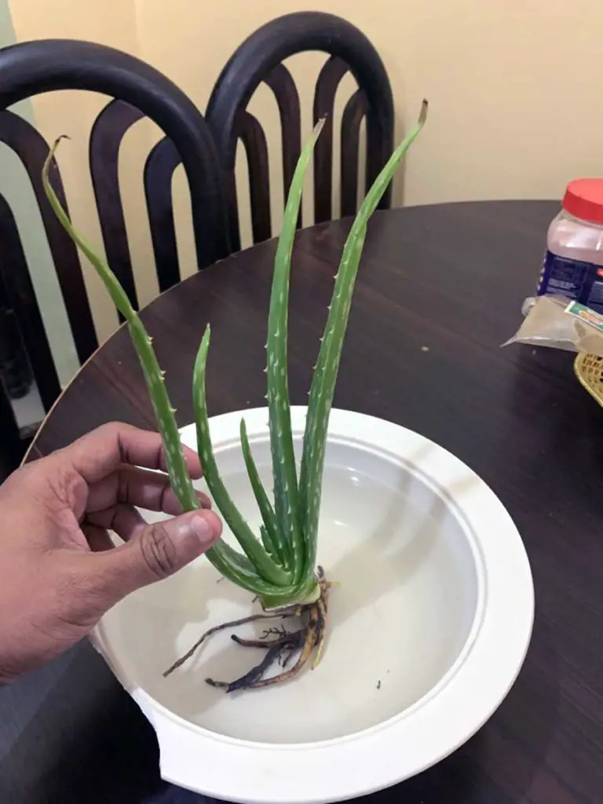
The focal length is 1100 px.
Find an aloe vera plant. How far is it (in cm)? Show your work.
Position in the image: (292, 491)
Opposite edges: (264, 683), (316, 129)
Size in pixels = √((316 - 264)² + (683 - 129)²) = 556 px
True size ≈ 29.3 cm
Depth = focal length × true size / size in pixels = 1100 × 29.3 / 556 = 58.0 cm
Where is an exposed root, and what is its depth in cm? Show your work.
Position in the image: (274, 643)
Opposite edges: (165, 677), (326, 619)
Size in pixels = √((326 - 165)² + (677 - 619)²) = 171 px
True size ≈ 9.7 cm
Depth = focal length × true size / size in pixels = 1100 × 9.7 / 171 = 62.4 cm
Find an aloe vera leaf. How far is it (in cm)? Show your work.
Position in the image: (334, 352)
Opposite edges: (305, 570), (425, 100)
Size in pixels = √((425 - 305)² + (570 - 100)²) = 485 px
True size ≈ 24.8 cm
Depth = focal length × true size / size in pixels = 1100 × 24.8 / 485 = 56.2 cm
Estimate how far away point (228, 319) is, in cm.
89.6
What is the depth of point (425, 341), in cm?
87.1
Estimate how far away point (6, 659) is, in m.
0.57
